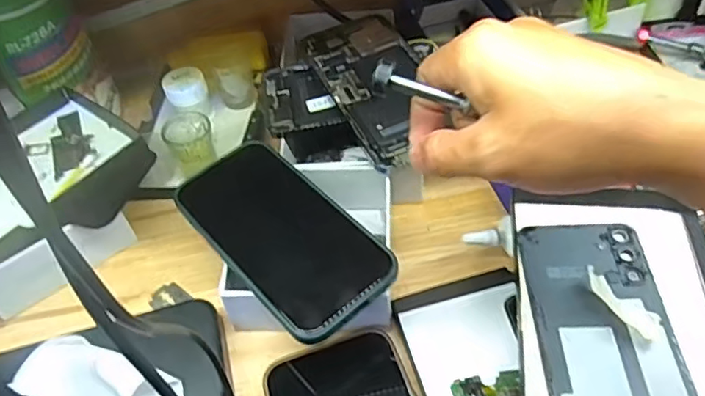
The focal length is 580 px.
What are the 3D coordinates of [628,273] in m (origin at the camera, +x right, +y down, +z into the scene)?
(0.165, 0.045, 0.347)

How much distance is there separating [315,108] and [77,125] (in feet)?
0.604

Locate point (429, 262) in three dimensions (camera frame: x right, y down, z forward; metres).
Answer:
(0.053, 0.044, 0.401)

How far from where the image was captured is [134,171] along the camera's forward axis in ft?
1.369

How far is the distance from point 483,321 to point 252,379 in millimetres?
148

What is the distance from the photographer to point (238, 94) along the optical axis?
49.9 cm

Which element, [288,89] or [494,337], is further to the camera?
[288,89]

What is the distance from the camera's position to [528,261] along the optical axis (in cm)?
36.0

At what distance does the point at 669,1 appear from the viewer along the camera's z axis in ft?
1.693

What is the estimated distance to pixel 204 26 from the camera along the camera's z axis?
0.549 metres

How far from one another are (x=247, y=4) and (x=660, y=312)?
43.7cm

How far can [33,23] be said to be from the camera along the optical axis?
1.372 ft

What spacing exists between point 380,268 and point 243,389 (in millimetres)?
112

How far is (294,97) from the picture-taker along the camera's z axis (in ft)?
1.452

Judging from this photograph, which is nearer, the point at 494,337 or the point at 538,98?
the point at 538,98

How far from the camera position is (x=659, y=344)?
0.317 meters

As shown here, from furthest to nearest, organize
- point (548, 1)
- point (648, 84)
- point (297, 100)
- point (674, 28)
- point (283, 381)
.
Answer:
point (283, 381) → point (548, 1) → point (674, 28) → point (297, 100) → point (648, 84)

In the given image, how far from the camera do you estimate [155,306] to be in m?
0.397

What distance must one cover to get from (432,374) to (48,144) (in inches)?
12.68

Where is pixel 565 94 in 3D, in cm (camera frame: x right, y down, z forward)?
(8.1, -3.9, 22.1)

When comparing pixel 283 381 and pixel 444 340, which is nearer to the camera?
pixel 444 340

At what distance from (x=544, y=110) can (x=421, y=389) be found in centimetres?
18.2

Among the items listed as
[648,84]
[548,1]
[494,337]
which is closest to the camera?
[648,84]
